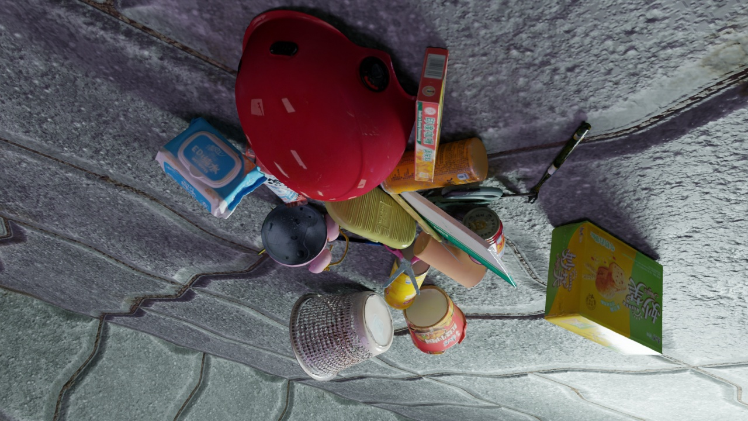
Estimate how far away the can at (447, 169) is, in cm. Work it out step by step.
Edge pixels: (381, 183), (487, 162)
True span ≈ 14.9 cm
Span in pixels = √((487 − 381)² + (183 − 162)²) = 108 px
Focal length ≈ 540 px
Distance = focal length × true span ÷ span in pixels = 540 × 14.9 ÷ 108 = 74.5 cm
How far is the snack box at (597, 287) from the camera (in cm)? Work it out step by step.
Edge pixels: (600, 227), (600, 344)
True span ≈ 18.9 cm
Span in pixels = 344 − 227 = 117 px
Distance = focal length × true span ÷ span in pixels = 540 × 18.9 ÷ 117 = 87.2 cm
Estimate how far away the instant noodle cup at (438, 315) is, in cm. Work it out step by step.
Edge pixels: (419, 289), (463, 340)
True span ≈ 15.3 cm
Span in pixels = √((463 − 419)² + (340 − 289)²) = 67 px
Distance = focal length × true span ÷ span in pixels = 540 × 15.3 ÷ 67 = 123.3 cm
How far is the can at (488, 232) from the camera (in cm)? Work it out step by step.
Edge pixels: (464, 215), (504, 251)
True span ≈ 8.8 cm
Span in pixels = √((504 − 464)² + (251 − 215)²) = 54 px
Distance = focal length × true span ÷ span in pixels = 540 × 8.8 ÷ 54 = 88.0 cm
